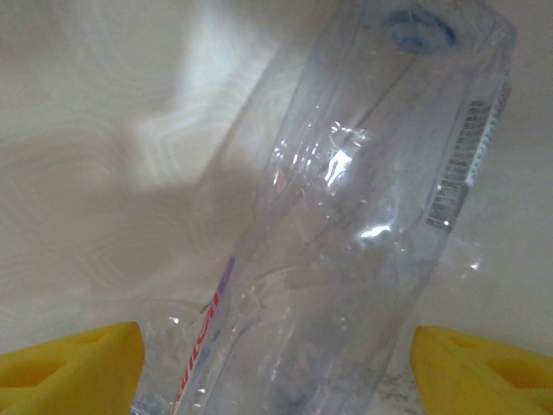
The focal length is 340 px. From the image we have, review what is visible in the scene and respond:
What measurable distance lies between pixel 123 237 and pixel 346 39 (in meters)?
0.12

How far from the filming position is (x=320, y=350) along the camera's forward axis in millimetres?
127

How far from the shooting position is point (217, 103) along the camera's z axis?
4.60 inches

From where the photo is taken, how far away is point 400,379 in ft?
0.35

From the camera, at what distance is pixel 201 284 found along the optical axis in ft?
0.61

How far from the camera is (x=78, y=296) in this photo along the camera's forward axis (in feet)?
0.52

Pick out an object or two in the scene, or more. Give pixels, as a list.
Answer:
- crumpled clear plastic bottle (346, 216)

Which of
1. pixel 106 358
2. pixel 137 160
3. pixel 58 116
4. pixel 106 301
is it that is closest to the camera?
pixel 106 358

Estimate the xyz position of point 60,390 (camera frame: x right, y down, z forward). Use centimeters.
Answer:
(-3.9, 3.2, 6.0)

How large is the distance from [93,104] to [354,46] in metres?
0.09

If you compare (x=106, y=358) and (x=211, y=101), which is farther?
(x=211, y=101)

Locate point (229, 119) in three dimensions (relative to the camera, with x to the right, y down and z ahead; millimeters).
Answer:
(-17, -33, 123)

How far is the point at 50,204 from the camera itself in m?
0.12

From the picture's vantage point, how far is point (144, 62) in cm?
9.9

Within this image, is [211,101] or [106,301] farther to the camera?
[106,301]

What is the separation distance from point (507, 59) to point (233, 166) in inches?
3.92

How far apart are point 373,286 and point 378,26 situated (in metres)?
0.09

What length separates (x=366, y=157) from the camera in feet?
0.44
